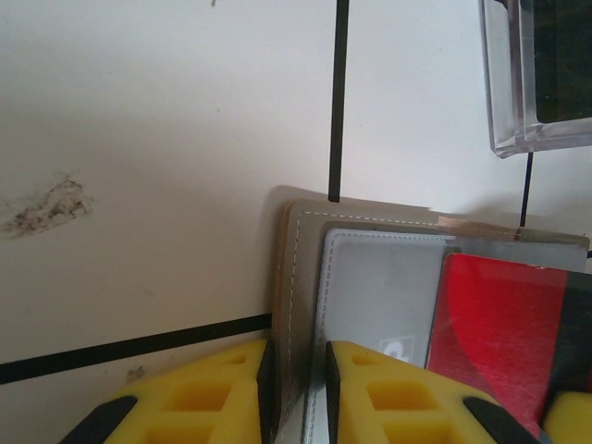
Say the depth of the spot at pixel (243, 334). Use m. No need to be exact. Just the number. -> 0.09
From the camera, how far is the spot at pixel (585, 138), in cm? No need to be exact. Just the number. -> 12
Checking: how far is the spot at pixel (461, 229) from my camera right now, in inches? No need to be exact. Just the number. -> 5
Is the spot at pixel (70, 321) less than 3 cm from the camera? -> no
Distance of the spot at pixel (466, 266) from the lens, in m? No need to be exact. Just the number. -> 0.11
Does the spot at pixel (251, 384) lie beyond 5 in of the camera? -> no
